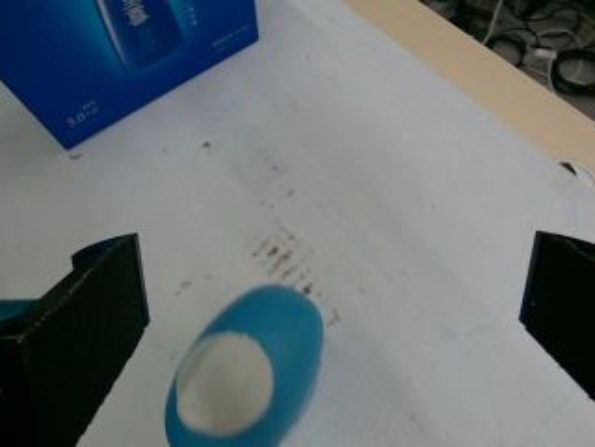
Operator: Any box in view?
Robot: yep
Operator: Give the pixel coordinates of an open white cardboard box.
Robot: I can't answer that: there isn't an open white cardboard box in the photo.
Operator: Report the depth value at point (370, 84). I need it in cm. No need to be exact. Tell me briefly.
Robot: Roughly 44 cm from the viewpoint.
